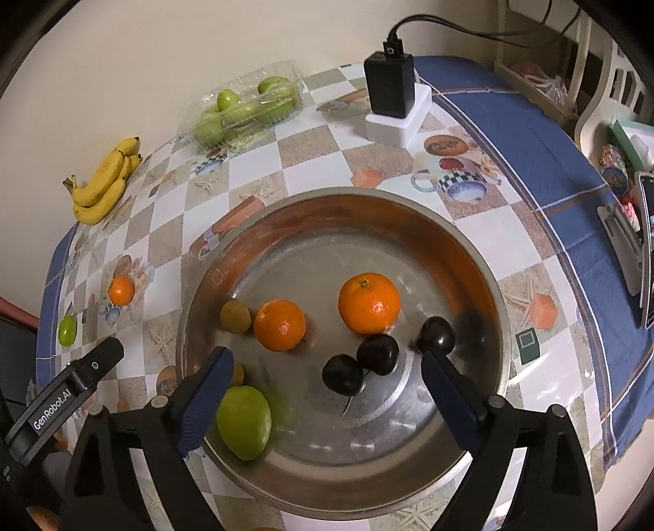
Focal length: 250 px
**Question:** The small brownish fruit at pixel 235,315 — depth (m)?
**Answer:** 0.18

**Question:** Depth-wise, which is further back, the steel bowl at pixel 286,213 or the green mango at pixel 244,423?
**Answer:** steel bowl

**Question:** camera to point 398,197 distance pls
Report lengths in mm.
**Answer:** 171

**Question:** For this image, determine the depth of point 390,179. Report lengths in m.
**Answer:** 0.22

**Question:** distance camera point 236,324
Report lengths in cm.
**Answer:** 18

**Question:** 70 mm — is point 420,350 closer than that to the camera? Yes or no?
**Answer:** No

